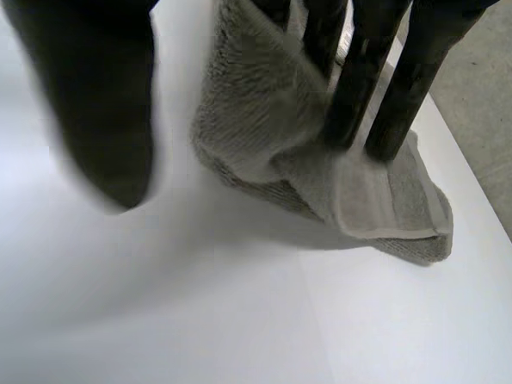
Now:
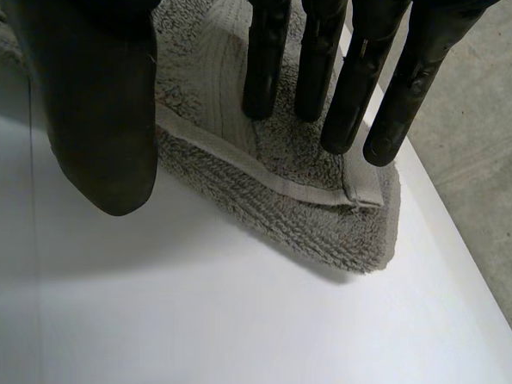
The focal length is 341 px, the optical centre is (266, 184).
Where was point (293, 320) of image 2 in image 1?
[368, 258]
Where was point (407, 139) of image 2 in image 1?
[455, 141]
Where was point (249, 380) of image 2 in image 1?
[352, 277]
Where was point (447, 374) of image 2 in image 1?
[461, 302]
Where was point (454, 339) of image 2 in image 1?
[472, 286]
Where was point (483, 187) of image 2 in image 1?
out of view
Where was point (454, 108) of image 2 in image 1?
[494, 116]
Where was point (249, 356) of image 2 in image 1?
[351, 269]
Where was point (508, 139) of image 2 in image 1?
out of view
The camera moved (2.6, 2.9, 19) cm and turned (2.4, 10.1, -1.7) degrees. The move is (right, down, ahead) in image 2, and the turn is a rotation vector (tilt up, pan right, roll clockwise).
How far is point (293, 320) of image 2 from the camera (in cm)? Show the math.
In image 1: (368, 258)
Lens distortion: small
Corrected for the turn = (368, 258) rotated by (-2.4, -10.1, 1.7) degrees = (303, 272)
Shift in y = 272 - 320 = -48 px
Pixels from centre = 272 - 184 = 88 px
Depth = (focal length * move down - pixels from centre * move ahead) / shift = (341 * 2.9 - 88 * 19) / (-48) = (988.9 - 1672) / (-48) = -683.1 / (-48) = 14.2 cm
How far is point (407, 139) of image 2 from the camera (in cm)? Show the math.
In image 1: (455, 141)
Lens distortion: small
Corrected for the turn = (455, 141) rotated by (-2.4, -10.1, 1.7) degrees = (383, 162)
Shift in x = 383 - 407 = -24 px
Pixels from centre = 383 - 266 = 117 px
Depth = (focal length * move right - pixels from centre * move ahead) / shift = (341 * 2.6 - 117 * 19) / (-24) = (886.6 - 2223) / (-24) = -1336.4 / (-24) = 55.7 cm
